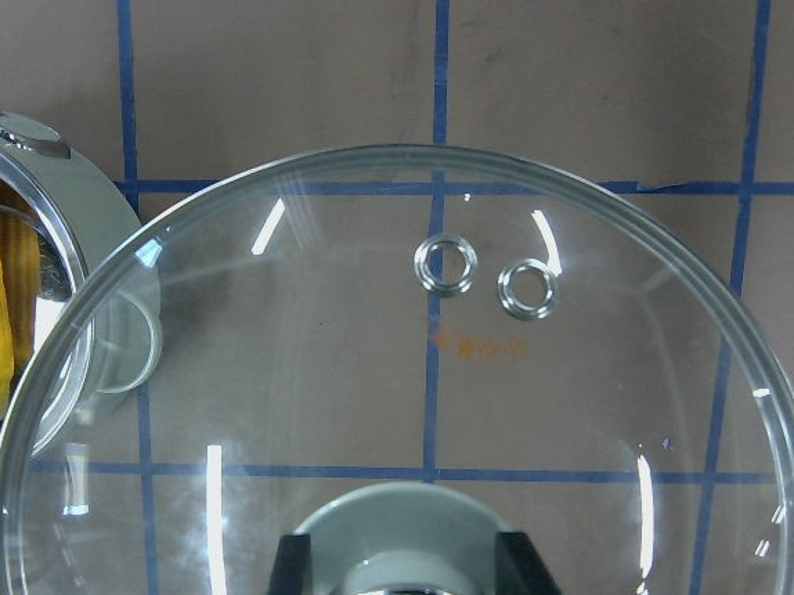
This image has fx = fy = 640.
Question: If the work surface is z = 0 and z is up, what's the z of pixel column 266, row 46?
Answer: Measured up from the work surface, pixel column 266, row 46 is at 0.0 in.

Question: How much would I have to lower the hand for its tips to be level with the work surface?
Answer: The fingertips are 14.5 in off the work surface.

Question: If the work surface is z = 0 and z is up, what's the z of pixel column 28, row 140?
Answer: Relative to the work surface, the height of pixel column 28, row 140 is 4.0 in.

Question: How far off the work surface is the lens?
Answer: The camera is 20.2 in above the work surface.

